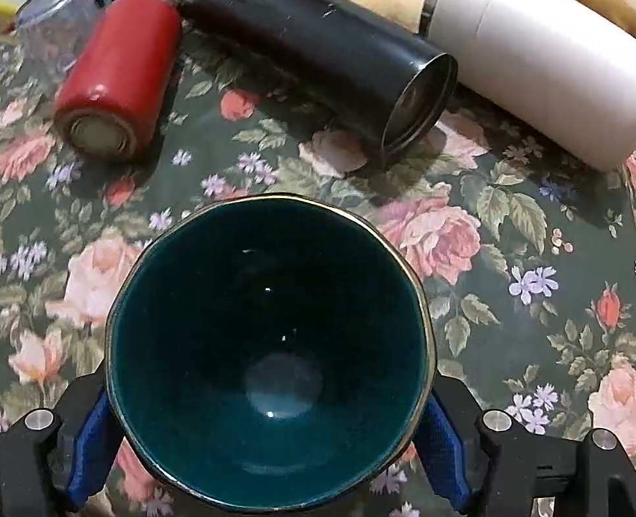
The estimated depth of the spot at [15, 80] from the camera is 26 centimeters.
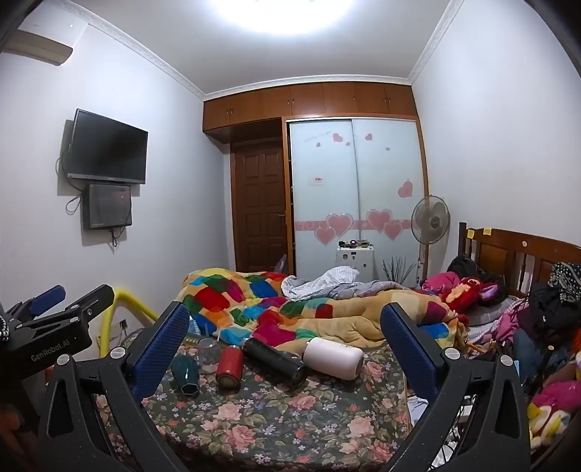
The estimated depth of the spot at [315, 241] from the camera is 232 centimeters.
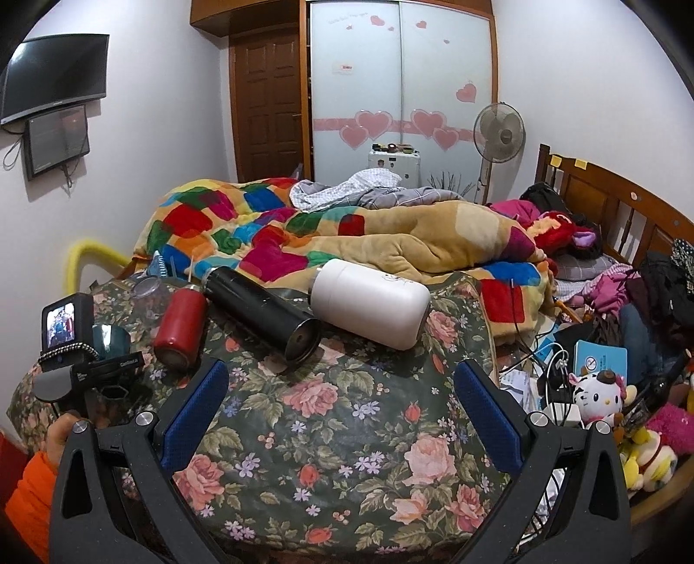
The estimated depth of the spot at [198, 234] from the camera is 69 centimeters.
